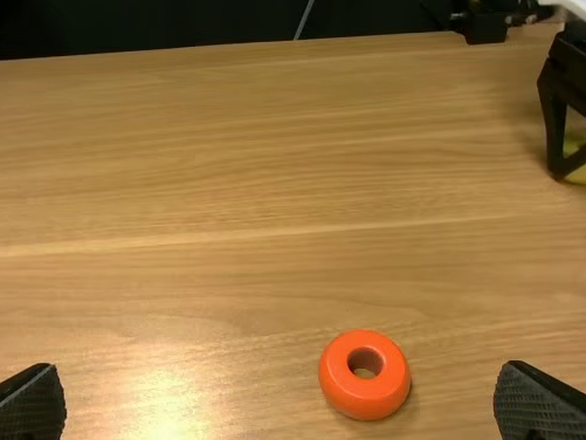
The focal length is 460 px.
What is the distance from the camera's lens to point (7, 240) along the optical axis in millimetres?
311

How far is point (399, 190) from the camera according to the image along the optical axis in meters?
0.346

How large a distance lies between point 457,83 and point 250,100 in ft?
0.699

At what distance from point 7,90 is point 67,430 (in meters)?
0.429

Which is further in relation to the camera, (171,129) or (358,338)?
(171,129)

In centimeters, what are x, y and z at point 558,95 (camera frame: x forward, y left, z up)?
(30.6, -17.3, 8.1)

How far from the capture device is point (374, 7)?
647 mm

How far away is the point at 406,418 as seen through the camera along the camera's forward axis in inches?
8.42

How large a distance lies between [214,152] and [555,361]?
28.4 centimetres

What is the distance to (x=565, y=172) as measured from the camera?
0.339 metres

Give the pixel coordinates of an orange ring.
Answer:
(346, 393)

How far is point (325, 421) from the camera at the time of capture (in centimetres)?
21.3

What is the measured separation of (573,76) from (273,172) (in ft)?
0.692

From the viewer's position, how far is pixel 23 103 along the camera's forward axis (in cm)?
46.9

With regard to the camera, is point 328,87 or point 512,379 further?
point 328,87

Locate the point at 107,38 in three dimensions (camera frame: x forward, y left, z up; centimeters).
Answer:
(62.2, 25.6, 25.0)

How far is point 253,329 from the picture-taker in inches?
9.97

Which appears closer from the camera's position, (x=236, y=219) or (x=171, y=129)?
(x=236, y=219)
